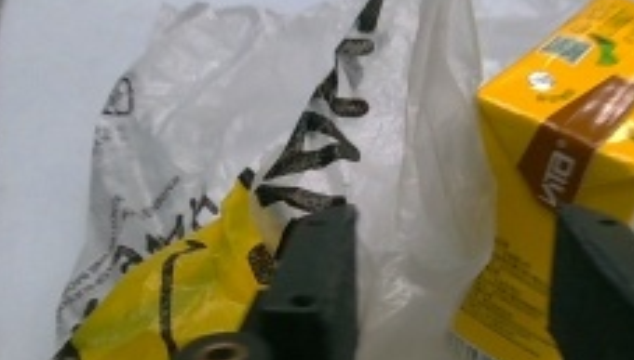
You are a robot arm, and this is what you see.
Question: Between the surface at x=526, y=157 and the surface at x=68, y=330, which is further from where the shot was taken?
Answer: It's the surface at x=68, y=330.

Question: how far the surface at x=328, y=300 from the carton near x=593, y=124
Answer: It comes to 73 mm.

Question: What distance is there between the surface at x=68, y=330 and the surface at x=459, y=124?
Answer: Roughly 135 mm in a straight line.

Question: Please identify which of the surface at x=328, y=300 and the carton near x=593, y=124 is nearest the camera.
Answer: The surface at x=328, y=300, I think.

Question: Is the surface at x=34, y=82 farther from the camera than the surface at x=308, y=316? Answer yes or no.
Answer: Yes

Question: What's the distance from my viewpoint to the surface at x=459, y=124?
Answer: 121 mm or so.

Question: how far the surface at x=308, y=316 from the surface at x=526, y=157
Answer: Looks like 72 mm.

